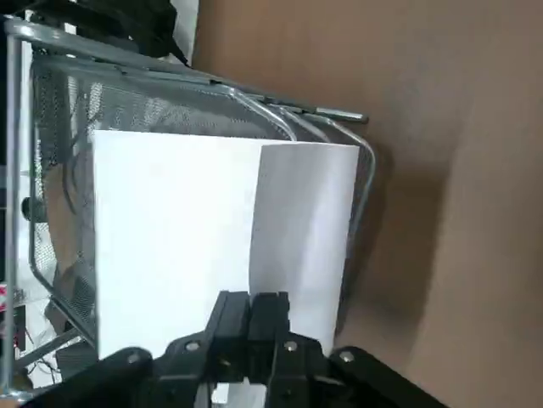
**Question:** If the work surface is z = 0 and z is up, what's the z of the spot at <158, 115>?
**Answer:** 16.3 centimeters

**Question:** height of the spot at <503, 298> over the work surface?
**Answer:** 0.0 centimeters

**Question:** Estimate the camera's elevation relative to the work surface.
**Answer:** 34.7 centimeters

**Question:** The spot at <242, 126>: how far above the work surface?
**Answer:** 15.9 centimeters

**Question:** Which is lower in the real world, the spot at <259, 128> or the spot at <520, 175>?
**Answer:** the spot at <520, 175>

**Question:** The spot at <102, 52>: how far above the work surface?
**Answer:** 22.4 centimeters

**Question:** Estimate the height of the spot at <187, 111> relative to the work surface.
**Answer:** 16.2 centimeters

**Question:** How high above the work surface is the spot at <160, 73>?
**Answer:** 19.2 centimeters

